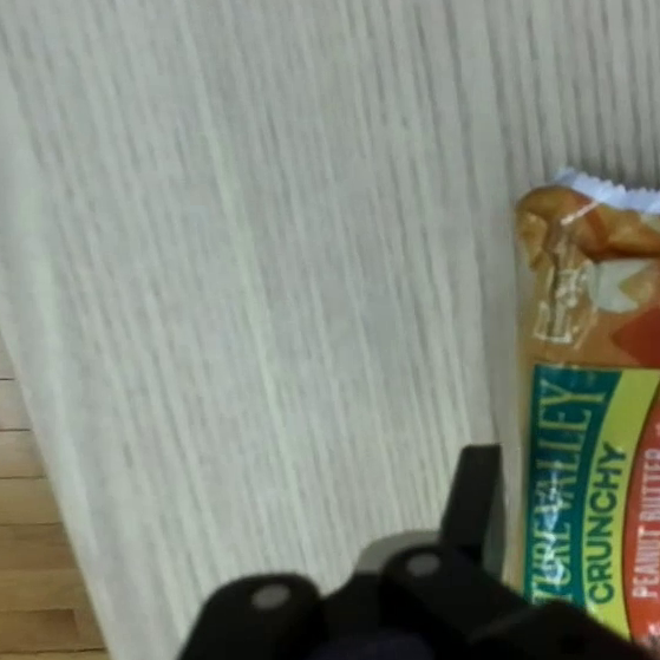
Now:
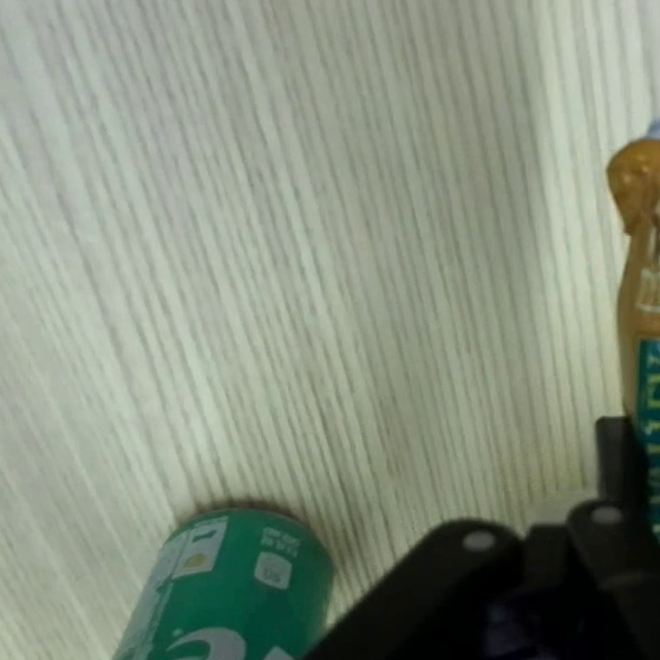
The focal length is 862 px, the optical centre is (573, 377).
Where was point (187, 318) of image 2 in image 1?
hidden
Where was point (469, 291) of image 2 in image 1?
out of view
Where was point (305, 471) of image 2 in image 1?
out of view
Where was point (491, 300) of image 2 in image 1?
out of view
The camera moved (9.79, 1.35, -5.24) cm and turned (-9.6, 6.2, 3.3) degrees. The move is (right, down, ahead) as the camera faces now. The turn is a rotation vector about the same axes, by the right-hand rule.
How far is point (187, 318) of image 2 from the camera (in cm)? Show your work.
In image 1: hidden, so can't triangulate
Depth by eye ≈ 25.3 cm
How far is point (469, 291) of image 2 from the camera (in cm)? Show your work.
In image 1: out of view, so can't triangulate
Depth by eye ≈ 26.2 cm
